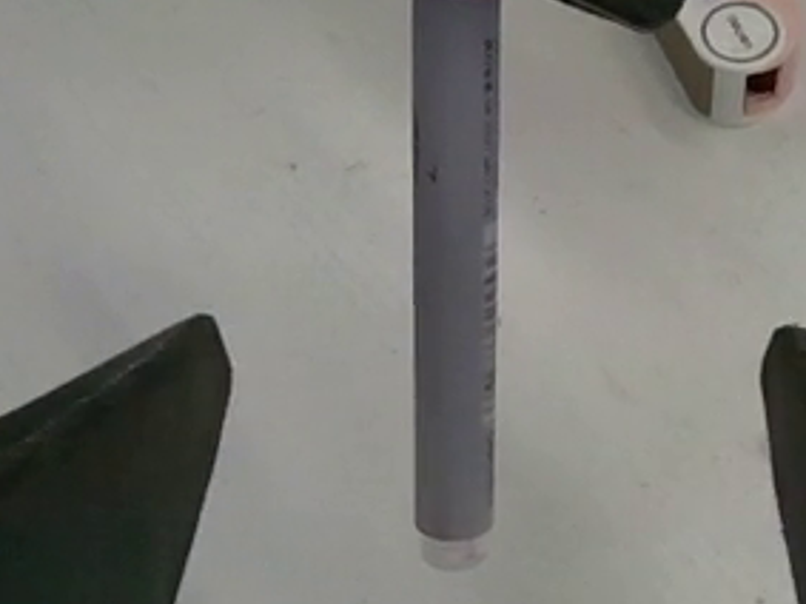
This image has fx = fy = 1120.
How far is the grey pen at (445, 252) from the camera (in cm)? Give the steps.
Real span ≈ 1.0 cm
Edges: (414, 252), (496, 252)
Apparent span = 496 - 414 = 82 px
Distance from the camera = focal length × real span / apparent span = 1120 × 1.0 / 82 = 13.7 cm
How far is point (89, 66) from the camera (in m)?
0.357
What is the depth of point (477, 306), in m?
0.143
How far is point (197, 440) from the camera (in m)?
0.138
